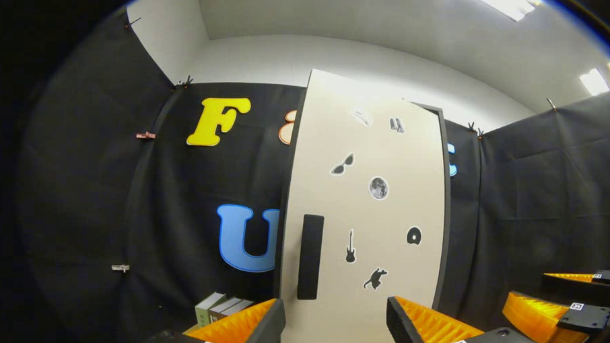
Give me the depth of the spot at 458,108.
About 147.7cm.
distance camera the spot at 426,147
About 43.5cm.
Which sits closer to the camera, the spot at 492,245 or the spot at 495,84, in this frame?
The spot at 492,245.
distance camera the spot at 178,84
About 108.7cm.
If I'm looking through this camera, how far away is the spot at 189,254?
About 80.9cm.
How far away does the spot at 178,171 sit from the point where this was shot?
About 91.7cm.
Taking depth into account, what's the distance between the spot at 458,108 and the spot at 178,84?
About 214.4cm.
The spot at 178,171 from the spot at 495,84, distance?
About 308.5cm.
